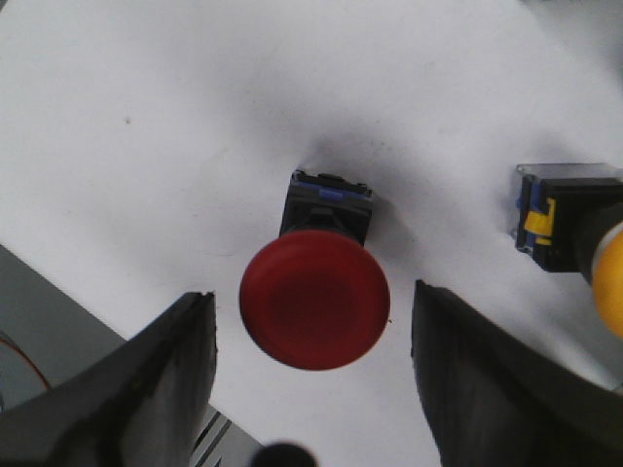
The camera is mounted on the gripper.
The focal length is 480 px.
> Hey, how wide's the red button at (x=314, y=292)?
3.8 centimetres.
